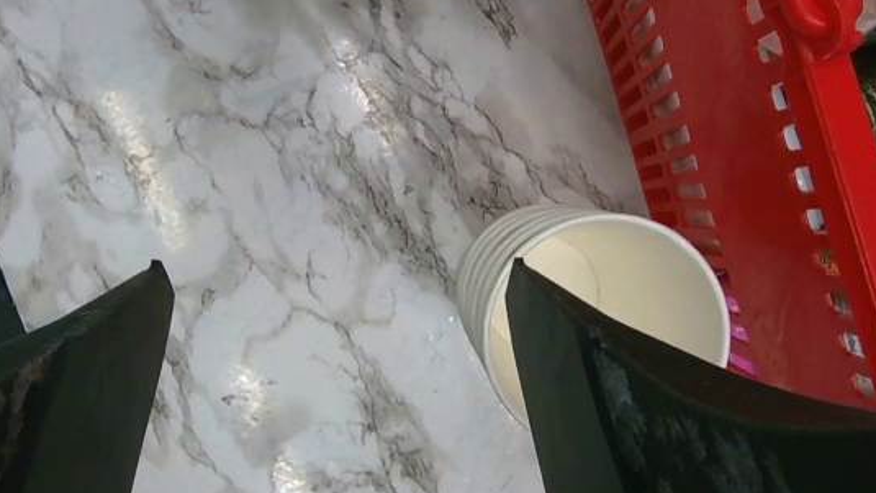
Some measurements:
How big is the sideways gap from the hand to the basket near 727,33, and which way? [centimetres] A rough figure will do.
Looks like 15cm to the right.

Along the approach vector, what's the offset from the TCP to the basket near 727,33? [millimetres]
Looks like 134mm.

